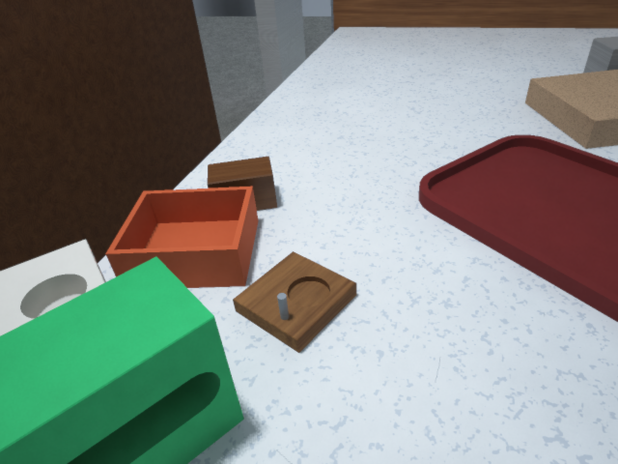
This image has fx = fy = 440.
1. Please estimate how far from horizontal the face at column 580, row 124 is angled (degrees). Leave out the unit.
90
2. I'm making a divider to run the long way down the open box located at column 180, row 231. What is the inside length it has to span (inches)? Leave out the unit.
3
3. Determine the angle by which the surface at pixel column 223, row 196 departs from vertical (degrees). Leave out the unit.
0
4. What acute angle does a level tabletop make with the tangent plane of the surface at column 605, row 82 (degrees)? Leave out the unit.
0
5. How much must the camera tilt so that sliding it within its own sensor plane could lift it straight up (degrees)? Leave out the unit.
37
